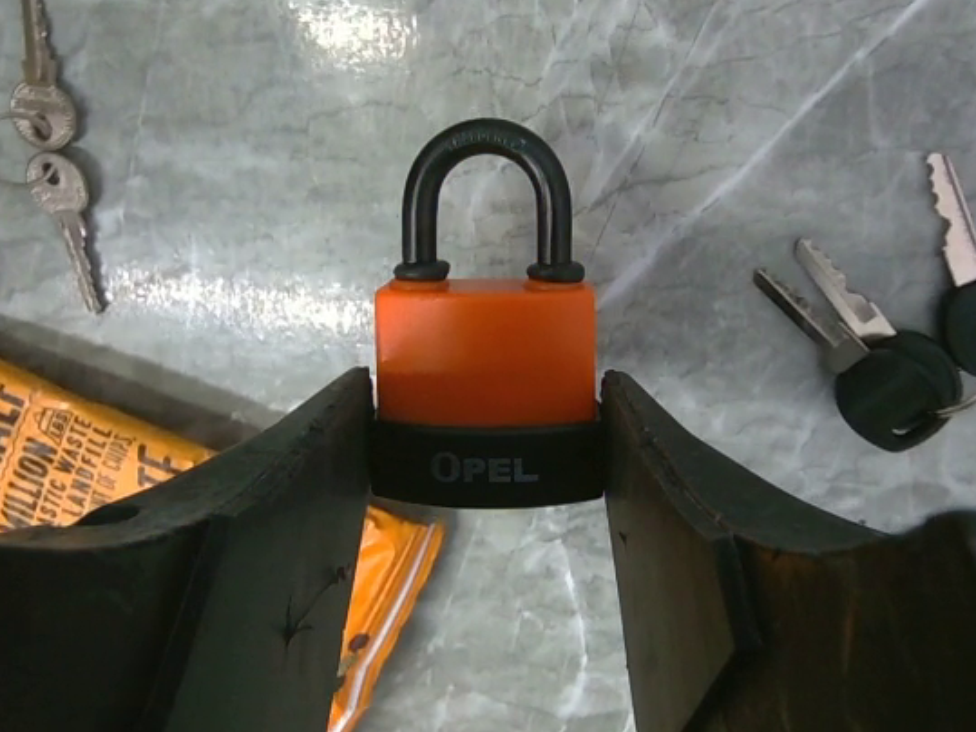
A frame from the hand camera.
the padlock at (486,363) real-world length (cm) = 7.0
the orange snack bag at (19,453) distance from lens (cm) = 18.7
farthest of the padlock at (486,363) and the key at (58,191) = key
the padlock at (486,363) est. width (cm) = 4.0
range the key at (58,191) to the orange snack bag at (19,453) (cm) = 7.1
